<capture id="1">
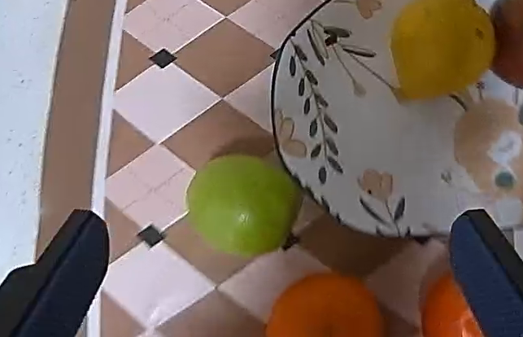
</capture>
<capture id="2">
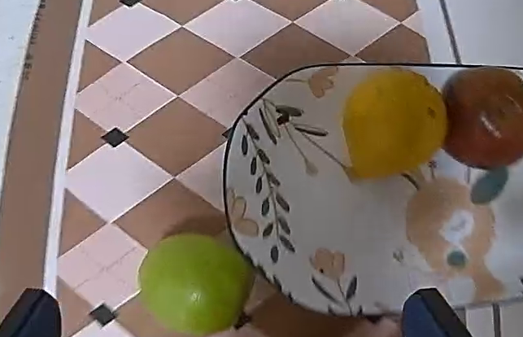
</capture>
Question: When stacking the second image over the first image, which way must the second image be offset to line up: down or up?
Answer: up

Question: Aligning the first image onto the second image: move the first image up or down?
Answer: down

